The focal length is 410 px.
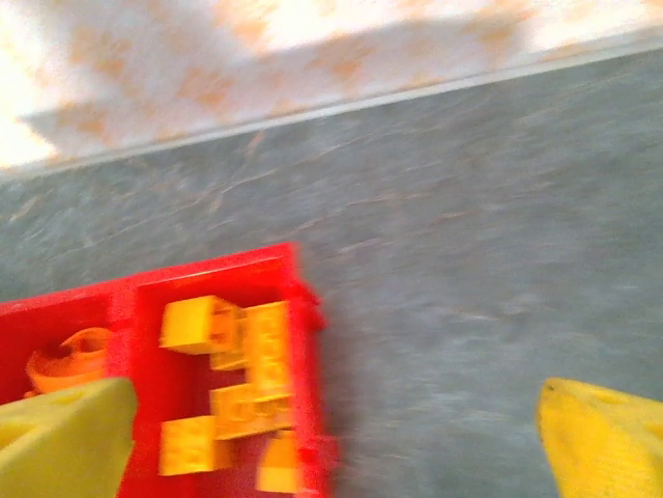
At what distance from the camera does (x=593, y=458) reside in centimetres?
7.5

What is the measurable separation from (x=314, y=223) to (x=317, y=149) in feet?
0.263

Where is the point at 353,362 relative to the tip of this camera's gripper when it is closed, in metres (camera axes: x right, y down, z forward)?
(0.013, 0.050, 0.203)

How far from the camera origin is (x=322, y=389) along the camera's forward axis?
0.960ft

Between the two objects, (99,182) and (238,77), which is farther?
(99,182)

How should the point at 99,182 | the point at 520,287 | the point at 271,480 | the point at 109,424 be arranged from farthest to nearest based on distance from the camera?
the point at 99,182 → the point at 520,287 → the point at 271,480 → the point at 109,424

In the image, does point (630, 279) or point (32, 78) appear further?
point (32, 78)

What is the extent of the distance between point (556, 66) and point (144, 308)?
40.4cm

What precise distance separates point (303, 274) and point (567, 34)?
330 millimetres

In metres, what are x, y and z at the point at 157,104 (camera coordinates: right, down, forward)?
(-0.185, -0.147, 0.420)

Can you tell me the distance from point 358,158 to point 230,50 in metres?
0.153

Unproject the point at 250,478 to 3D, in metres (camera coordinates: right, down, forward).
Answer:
(-0.058, 0.159, 0.275)

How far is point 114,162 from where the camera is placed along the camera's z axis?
444mm

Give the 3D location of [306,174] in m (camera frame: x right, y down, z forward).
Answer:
(-0.028, -0.066, 0.379)

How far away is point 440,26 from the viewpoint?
1.178 feet

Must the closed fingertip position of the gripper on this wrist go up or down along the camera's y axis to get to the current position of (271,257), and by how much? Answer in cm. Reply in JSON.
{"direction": "up", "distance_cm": 2.7}

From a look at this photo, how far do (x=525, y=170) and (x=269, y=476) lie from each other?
0.295 metres

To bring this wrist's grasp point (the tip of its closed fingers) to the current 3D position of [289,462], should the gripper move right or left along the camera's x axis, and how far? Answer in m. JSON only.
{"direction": "left", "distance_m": 0.029}

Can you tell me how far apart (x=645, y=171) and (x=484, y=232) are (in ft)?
0.433

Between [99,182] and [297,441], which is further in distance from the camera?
[99,182]

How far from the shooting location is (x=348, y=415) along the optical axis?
0.282 metres

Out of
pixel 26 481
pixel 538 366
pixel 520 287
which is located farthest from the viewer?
pixel 520 287

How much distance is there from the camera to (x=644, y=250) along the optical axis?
285mm

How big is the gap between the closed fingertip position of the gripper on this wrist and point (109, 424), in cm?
4.8

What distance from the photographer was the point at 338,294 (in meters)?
0.322

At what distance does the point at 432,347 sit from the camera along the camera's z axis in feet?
0.948

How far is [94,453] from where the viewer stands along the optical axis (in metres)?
0.078
